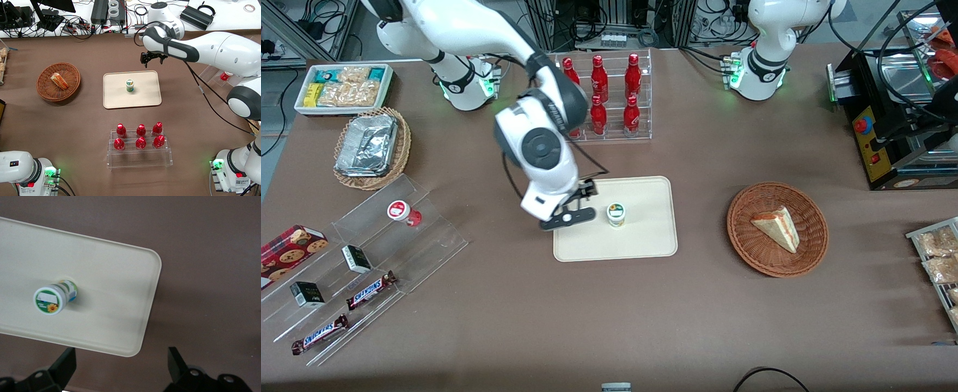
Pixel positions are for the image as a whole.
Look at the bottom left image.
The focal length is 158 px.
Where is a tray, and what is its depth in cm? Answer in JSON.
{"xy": [114, 302], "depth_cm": 37.2}
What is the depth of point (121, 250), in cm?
34.0
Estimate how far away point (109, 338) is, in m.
0.397
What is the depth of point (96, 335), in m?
0.396
